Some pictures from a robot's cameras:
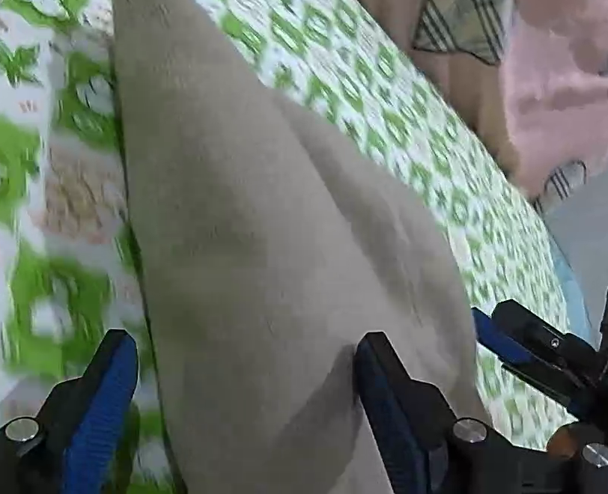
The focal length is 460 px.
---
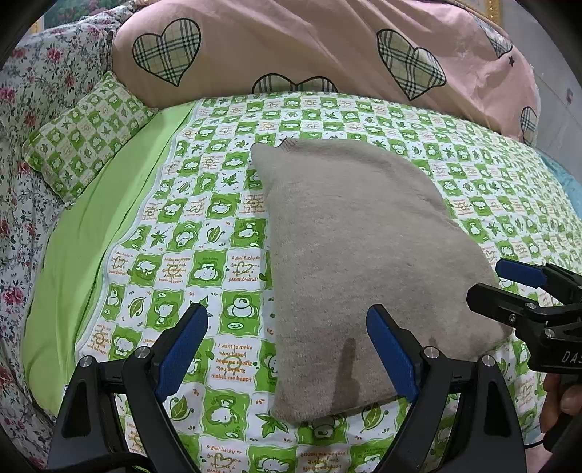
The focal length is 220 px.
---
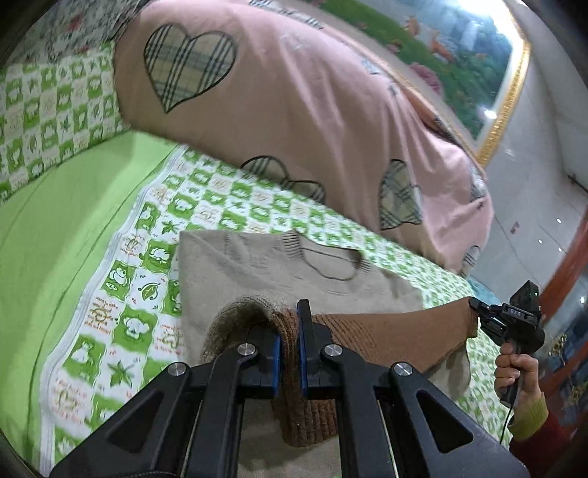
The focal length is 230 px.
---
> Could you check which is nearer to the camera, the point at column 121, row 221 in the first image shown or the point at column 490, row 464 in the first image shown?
The point at column 490, row 464 in the first image shown
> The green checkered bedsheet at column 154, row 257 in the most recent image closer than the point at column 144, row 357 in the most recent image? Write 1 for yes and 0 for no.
0
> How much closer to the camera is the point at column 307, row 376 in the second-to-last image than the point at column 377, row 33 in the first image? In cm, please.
34.3 centimeters
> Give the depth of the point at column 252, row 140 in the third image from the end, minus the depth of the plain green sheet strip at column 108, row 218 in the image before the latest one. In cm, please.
-12.8 centimeters
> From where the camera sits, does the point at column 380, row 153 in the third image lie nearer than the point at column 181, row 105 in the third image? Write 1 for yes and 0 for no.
0
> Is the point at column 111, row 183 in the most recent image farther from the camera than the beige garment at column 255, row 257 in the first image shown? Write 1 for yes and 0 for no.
1
